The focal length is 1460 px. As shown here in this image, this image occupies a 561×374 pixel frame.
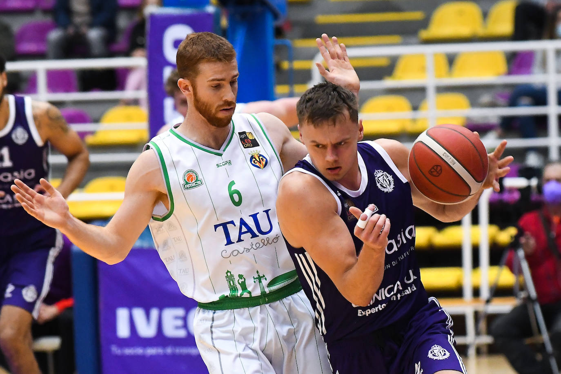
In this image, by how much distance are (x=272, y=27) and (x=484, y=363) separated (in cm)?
381

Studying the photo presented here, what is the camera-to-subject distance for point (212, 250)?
20.4ft

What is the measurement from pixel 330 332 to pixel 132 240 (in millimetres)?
913

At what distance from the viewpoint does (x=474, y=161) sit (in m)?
6.32

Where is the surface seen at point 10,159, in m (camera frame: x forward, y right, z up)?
(9.41, -1.75, 0.18)

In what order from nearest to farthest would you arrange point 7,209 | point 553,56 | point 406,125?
point 7,209
point 553,56
point 406,125

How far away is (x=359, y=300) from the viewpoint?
17.8 feet

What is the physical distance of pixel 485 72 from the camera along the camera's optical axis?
20.3 meters

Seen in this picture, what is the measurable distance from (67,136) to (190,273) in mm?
3505

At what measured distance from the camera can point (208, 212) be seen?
620cm

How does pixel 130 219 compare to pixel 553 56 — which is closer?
pixel 130 219

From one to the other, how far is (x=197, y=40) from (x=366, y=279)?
149 centimetres

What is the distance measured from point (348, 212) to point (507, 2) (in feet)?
56.6

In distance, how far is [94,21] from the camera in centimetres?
2209

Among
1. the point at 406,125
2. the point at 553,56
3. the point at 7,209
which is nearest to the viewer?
the point at 7,209

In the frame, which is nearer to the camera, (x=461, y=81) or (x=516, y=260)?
(x=516, y=260)

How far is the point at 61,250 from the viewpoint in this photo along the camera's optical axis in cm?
1115

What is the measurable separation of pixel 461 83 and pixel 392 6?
26.0 ft

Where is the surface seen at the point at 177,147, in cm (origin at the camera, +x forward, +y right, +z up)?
(632, -45, 17)

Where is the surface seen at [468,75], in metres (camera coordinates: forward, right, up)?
(20.14, 2.60, 1.54)

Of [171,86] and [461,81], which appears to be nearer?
[171,86]

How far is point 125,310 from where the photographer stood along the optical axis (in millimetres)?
10609

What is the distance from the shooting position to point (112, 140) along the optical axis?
19625 millimetres
